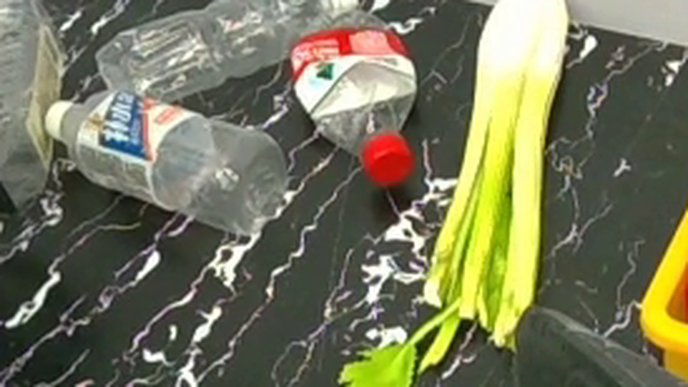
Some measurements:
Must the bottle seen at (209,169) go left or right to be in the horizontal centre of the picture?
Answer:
right
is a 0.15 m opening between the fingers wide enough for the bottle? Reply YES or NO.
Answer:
YES
